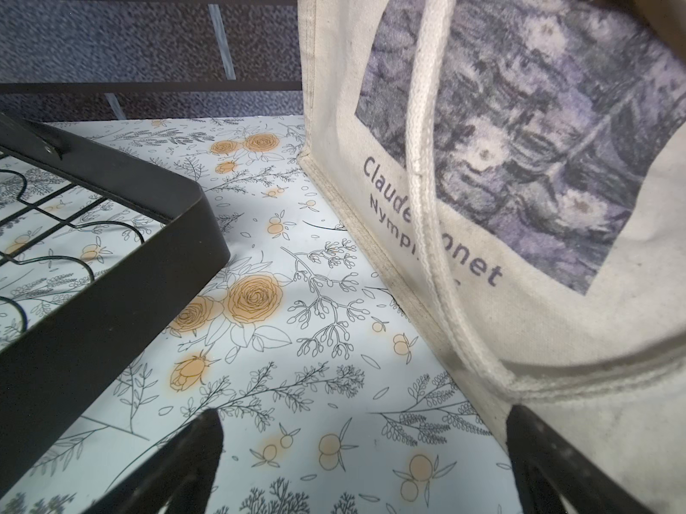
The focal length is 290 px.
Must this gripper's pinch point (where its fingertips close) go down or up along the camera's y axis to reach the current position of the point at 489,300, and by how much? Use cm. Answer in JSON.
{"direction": "up", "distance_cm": 3.2}

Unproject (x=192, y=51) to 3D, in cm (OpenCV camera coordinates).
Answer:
(-18.3, -23.6, 36.8)

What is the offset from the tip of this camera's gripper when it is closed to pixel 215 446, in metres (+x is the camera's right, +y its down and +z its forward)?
(-0.048, 0.006, 0.001)

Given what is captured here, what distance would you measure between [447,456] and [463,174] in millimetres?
139

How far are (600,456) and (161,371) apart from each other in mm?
233

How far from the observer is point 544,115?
0.489 feet

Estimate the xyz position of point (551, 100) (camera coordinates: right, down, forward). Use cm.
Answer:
(11.4, -8.0, 15.0)

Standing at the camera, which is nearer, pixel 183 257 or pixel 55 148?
pixel 183 257

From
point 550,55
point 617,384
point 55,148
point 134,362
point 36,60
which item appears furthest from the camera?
point 36,60

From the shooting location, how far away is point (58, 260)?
0.231 metres

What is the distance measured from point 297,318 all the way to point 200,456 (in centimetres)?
11.3

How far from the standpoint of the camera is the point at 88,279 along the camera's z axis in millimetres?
220

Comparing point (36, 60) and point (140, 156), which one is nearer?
point (140, 156)

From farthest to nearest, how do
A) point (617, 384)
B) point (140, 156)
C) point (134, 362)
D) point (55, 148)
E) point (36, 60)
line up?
point (36, 60)
point (140, 156)
point (55, 148)
point (134, 362)
point (617, 384)

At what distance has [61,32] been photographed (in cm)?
34.4

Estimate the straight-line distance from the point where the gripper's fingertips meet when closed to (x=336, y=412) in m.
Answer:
0.074

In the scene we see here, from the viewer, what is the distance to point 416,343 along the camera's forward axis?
0.185m

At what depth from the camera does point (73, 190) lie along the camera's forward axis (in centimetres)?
28.3

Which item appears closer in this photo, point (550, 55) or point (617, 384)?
point (617, 384)

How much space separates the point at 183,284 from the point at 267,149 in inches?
7.77

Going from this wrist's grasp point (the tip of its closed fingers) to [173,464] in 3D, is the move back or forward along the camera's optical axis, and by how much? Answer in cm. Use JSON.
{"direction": "back", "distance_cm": 1.8}

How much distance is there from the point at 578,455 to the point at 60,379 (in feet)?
0.677

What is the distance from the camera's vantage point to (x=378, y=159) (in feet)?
0.589

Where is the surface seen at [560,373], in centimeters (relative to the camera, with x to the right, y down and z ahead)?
(9.6, 4.8, 12.0)

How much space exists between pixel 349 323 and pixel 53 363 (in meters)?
0.146

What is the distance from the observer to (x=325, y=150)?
0.819 ft

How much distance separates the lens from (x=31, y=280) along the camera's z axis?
0.720 feet
